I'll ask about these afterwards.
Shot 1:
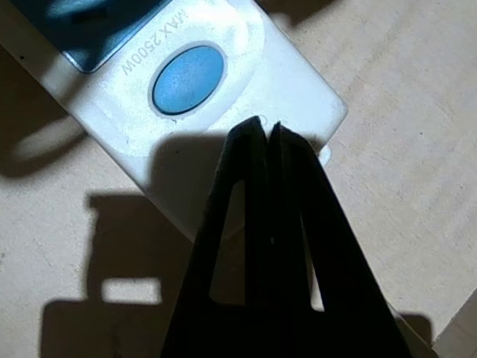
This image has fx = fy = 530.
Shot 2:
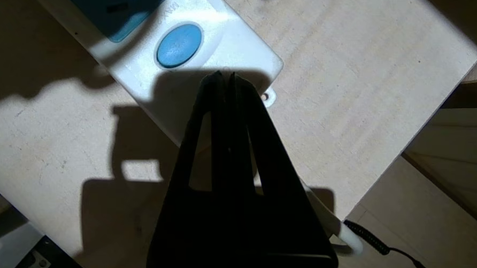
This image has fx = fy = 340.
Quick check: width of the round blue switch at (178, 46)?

1.4 cm

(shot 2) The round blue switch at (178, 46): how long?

2.2 cm

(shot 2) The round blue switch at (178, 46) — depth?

13.8 cm

